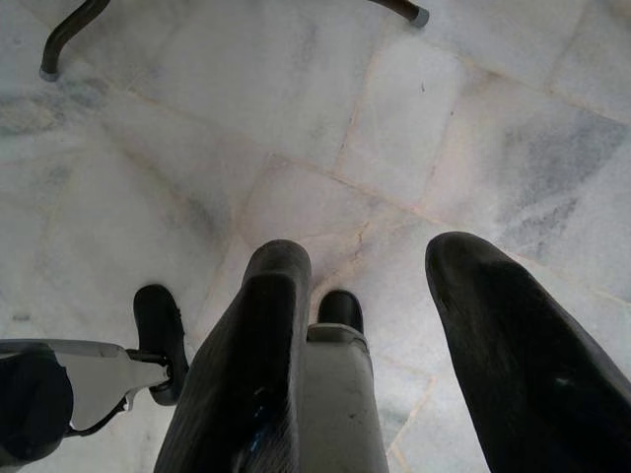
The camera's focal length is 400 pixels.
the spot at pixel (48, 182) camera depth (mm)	668
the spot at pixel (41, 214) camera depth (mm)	667
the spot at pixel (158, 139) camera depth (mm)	657
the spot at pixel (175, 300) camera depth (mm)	649
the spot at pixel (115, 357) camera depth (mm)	459
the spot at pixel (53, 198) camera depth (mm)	667
